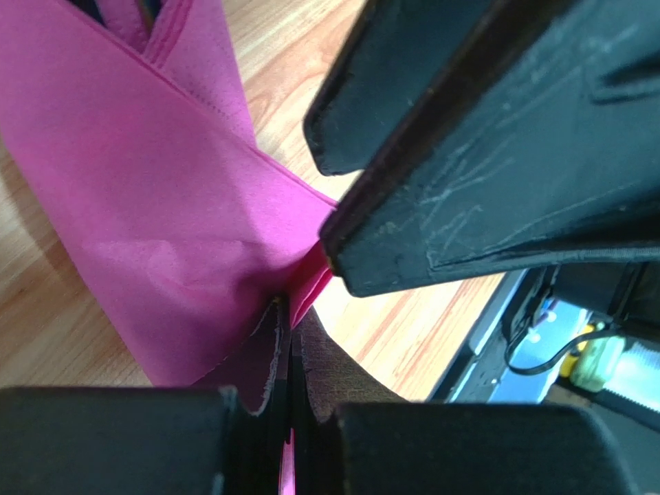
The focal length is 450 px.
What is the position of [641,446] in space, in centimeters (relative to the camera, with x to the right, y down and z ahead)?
(232.6, 149.4, 350.7)

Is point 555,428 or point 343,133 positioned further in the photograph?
point 343,133

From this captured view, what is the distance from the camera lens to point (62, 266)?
0.299ft

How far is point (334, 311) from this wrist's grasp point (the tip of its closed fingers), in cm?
4.0

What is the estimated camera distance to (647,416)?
143.23 inches

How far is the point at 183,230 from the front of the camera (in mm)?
96

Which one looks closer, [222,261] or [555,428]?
[555,428]

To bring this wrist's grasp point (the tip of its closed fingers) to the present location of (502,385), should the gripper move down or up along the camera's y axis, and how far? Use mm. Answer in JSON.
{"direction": "down", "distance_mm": 125}

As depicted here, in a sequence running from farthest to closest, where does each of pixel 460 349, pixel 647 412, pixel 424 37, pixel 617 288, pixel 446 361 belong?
1. pixel 647 412
2. pixel 617 288
3. pixel 460 349
4. pixel 446 361
5. pixel 424 37

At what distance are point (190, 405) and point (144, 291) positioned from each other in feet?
0.233

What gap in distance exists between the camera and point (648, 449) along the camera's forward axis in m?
3.486

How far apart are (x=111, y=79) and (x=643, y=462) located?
439.1 centimetres

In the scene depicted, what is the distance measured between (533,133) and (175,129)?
66 millimetres

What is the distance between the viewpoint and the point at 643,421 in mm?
3628

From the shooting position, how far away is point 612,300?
1.366 feet

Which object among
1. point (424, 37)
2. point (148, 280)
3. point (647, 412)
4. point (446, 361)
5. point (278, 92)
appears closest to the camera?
point (424, 37)

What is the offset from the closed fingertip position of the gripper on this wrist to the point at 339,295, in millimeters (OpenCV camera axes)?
(17, -1, 35)

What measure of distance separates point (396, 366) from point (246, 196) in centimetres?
18.7

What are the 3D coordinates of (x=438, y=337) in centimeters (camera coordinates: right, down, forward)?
(7.2, 6.0, 30.3)

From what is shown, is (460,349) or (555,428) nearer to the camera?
(555,428)

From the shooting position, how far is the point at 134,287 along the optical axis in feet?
0.309

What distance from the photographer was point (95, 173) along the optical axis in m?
0.082

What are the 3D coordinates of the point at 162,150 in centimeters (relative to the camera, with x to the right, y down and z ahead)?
(-3.4, -2.0, 8.7)

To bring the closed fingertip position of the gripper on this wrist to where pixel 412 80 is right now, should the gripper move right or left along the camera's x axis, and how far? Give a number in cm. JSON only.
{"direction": "right", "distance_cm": 2.7}

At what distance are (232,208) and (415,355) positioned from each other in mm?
208

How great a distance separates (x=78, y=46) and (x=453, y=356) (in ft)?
1.112

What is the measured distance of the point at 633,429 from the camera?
11.811 feet
